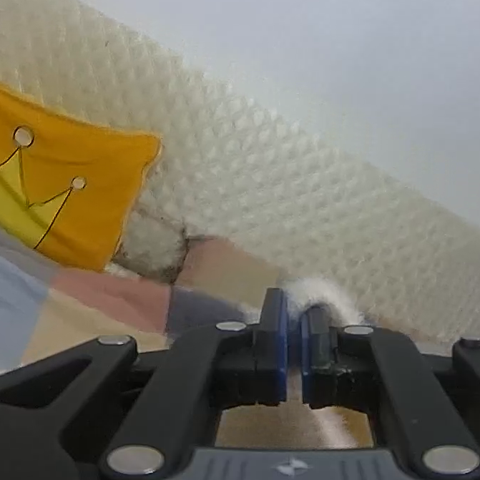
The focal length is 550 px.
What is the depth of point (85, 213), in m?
1.196
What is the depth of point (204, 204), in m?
1.410
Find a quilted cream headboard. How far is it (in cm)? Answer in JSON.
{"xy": [238, 174], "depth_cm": 142.1}
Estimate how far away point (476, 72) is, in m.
1.599
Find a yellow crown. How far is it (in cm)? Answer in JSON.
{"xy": [0, 194], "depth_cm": 109.9}
